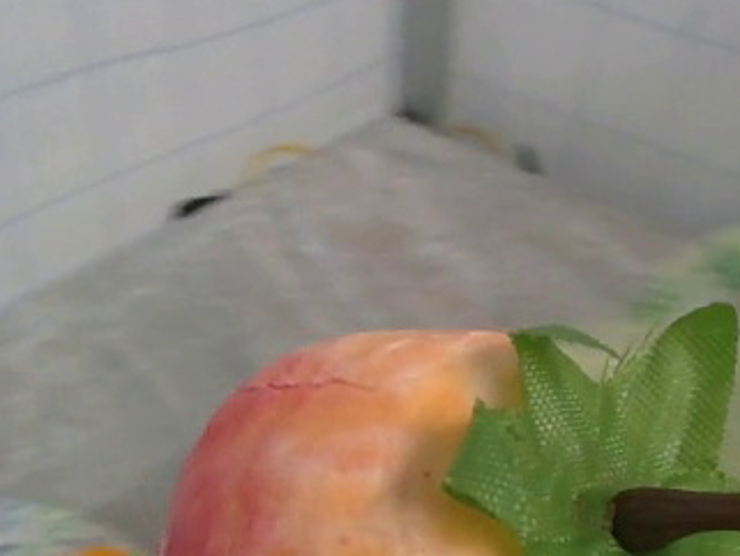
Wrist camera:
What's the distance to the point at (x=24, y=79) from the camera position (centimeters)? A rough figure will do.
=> Close to 55 cm.
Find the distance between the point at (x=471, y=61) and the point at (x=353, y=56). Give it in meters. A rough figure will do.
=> Around 0.11 m.
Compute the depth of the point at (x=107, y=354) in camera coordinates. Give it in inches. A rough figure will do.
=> Close to 21 in.
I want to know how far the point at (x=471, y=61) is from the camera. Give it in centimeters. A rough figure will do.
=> That's 80 cm.
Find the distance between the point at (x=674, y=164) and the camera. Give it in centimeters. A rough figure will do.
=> It's roughly 70 cm from the lens.
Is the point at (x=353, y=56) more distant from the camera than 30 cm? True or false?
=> true
